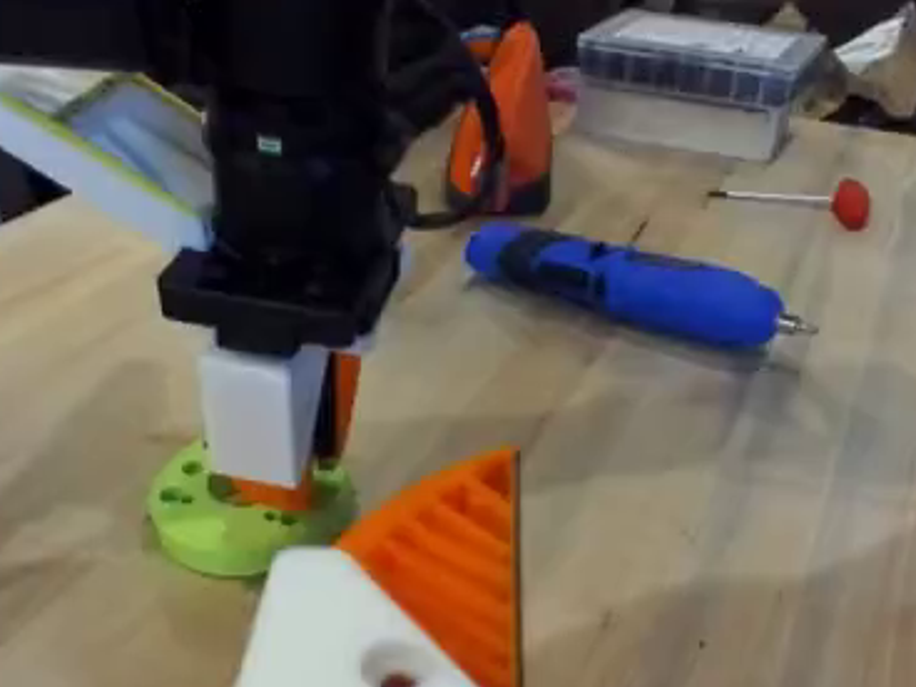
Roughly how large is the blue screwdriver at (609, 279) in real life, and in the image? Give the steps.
Actual size ≈ 22.5 cm
Edges: (470, 244), (815, 331)
Apparent size = √((815 - 470)² + (331 - 244)²) = 356 px
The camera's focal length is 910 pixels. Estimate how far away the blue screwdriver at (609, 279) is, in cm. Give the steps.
Depth = focal length × actual size / apparent size = 910 × 22.5 / 356 = 57.5 cm
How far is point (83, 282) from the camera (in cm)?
59.5
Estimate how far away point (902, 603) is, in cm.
38.9
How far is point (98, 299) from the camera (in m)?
0.577
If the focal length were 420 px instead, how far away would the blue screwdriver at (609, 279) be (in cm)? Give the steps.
Depth = focal length × actual size / apparent size = 420 × 22.5 / 356 = 26.5 cm
